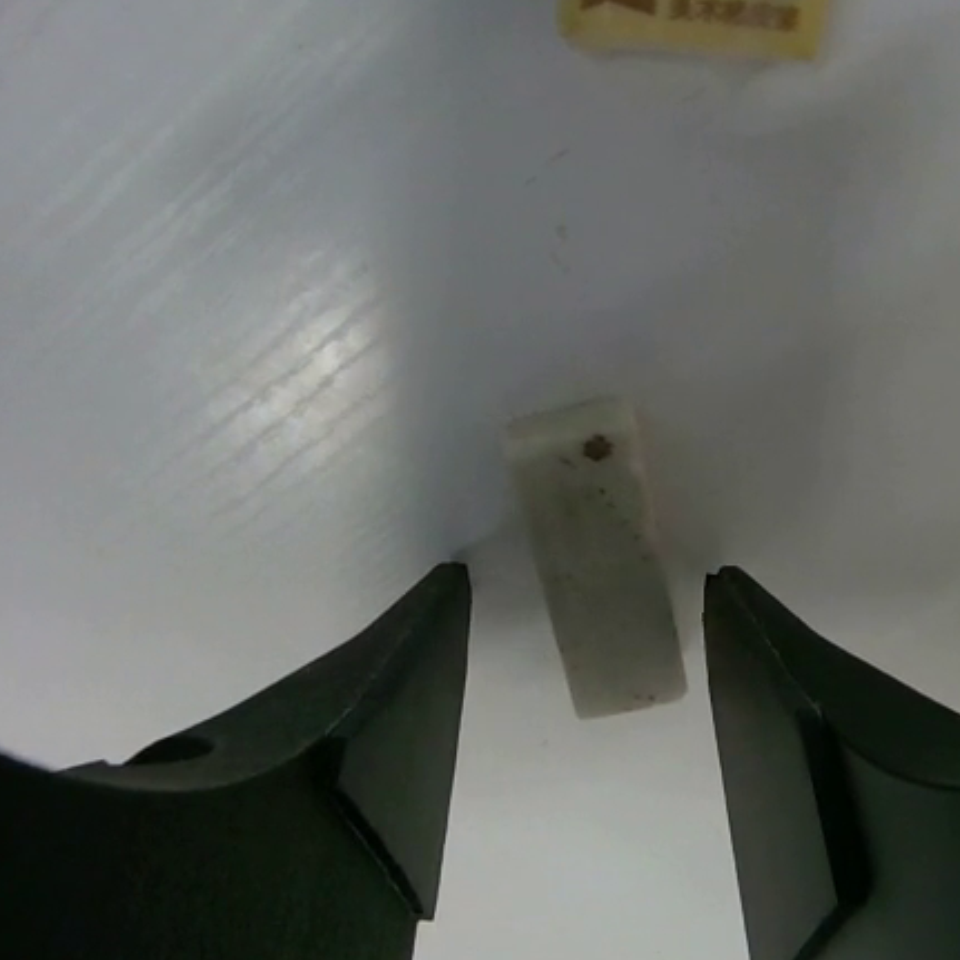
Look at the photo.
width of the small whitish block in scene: 2.0 centimetres
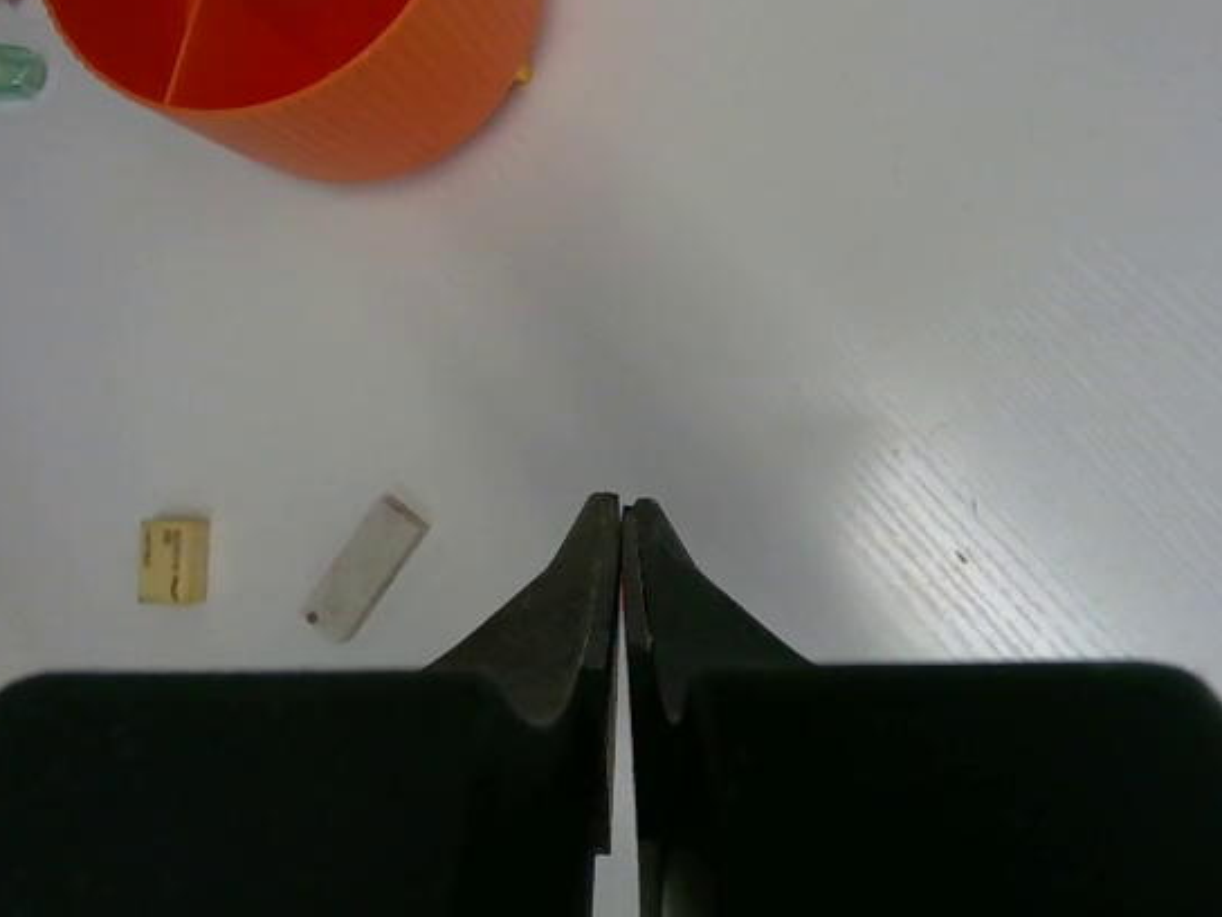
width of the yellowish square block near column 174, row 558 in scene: 2.5 centimetres
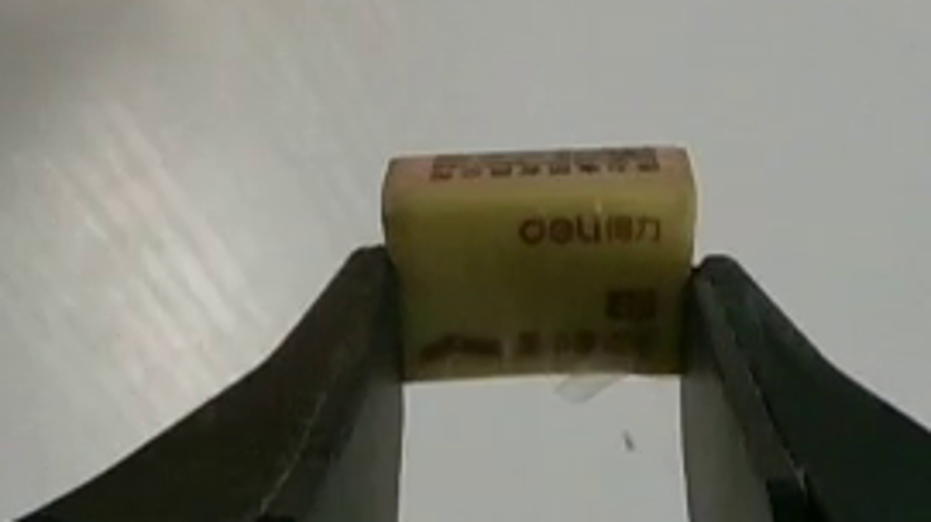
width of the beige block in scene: 3.1 centimetres
